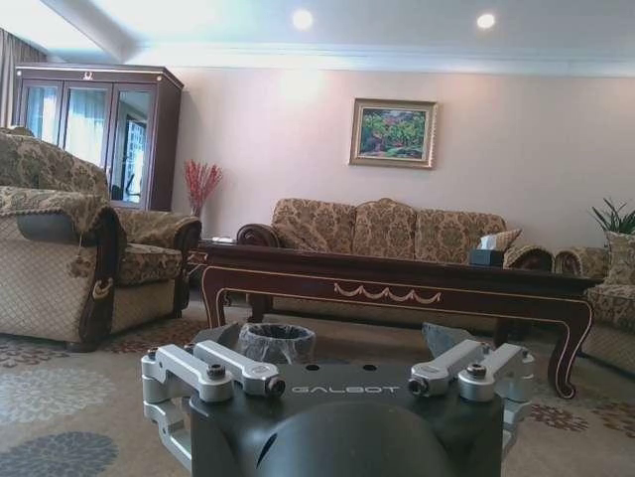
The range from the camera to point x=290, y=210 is 3.54 meters.
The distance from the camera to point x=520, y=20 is 3.21 meters.
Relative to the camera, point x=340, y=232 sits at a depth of 3.46 meters.
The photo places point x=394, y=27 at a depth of 3.45 meters.
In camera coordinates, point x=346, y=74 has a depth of 3.81 meters.
